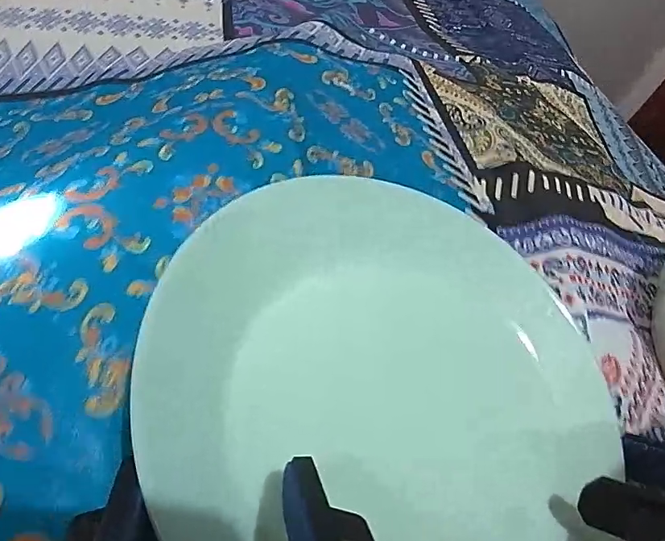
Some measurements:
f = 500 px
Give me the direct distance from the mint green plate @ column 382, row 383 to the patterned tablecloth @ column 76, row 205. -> It comes to 113 millimeters.
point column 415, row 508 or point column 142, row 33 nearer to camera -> Point column 415, row 508.
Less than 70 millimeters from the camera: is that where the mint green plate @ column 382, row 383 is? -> Nope
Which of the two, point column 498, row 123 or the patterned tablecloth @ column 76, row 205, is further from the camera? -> It's point column 498, row 123.
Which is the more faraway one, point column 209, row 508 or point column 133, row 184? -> point column 133, row 184
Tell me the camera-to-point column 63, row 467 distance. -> It's roughly 98 millimeters from the lens.
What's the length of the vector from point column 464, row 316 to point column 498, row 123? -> Around 153 millimeters, point to point.
